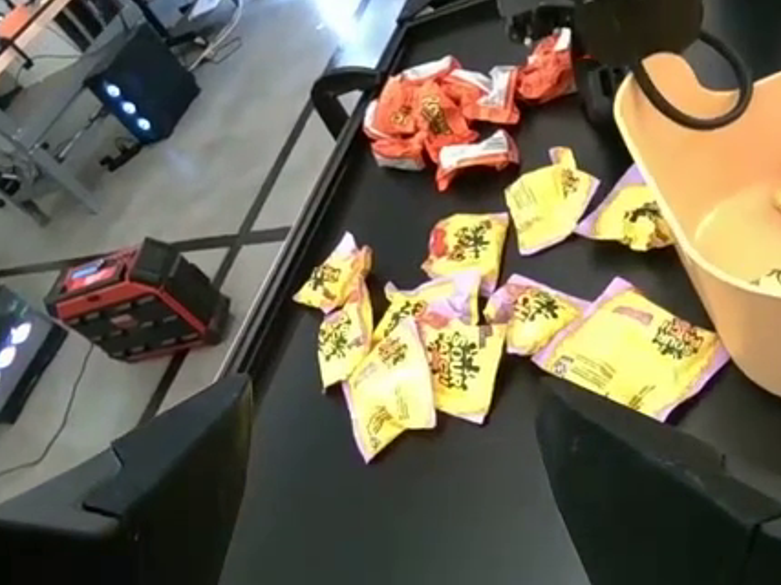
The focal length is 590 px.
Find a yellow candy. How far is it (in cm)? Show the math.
Position in the image: (633, 353)
Edges: (579, 322), (695, 391)
Span in pixels = √((695 - 579)² + (391 - 322)²) = 135 px
True span ≈ 7.2 cm
Depth = focal length · true span / span in pixels = 590 · 7.2 / 135 = 31.5 cm
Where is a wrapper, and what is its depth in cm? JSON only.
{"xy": [531, 308], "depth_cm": 37.0}
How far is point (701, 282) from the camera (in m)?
0.262
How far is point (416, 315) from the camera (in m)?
0.433
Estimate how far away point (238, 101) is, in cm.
324.0
